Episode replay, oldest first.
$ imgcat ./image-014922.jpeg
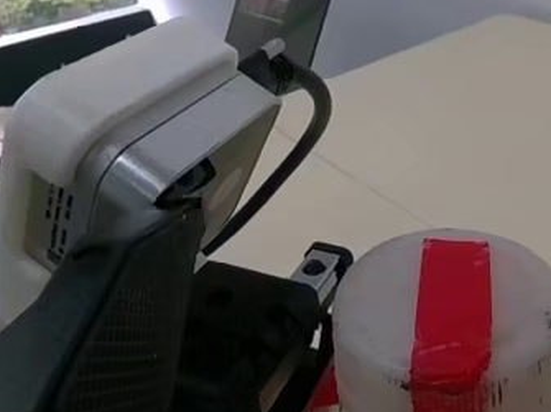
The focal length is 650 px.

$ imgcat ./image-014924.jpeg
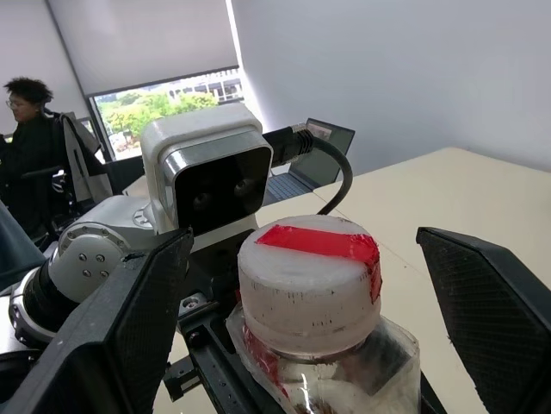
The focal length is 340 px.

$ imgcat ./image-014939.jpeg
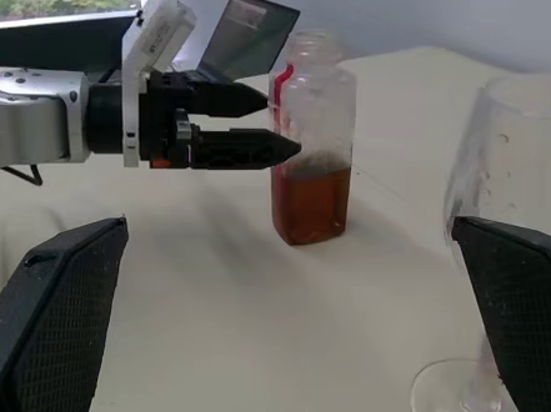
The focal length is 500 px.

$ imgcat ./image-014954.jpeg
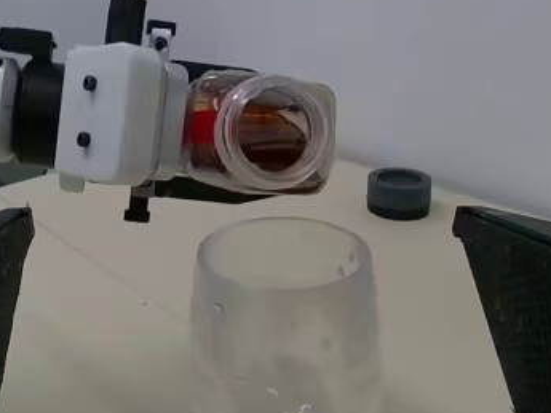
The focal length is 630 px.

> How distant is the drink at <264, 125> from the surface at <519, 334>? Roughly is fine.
0.15m
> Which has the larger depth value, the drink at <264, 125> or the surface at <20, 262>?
the drink at <264, 125>
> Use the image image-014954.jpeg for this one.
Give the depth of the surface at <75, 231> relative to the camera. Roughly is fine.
0.60m
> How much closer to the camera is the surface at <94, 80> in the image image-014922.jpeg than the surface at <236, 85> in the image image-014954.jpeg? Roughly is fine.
0.11m
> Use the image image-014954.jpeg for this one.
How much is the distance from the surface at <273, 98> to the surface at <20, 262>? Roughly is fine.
0.15m
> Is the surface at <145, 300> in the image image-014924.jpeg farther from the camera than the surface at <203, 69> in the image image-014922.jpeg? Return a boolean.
false
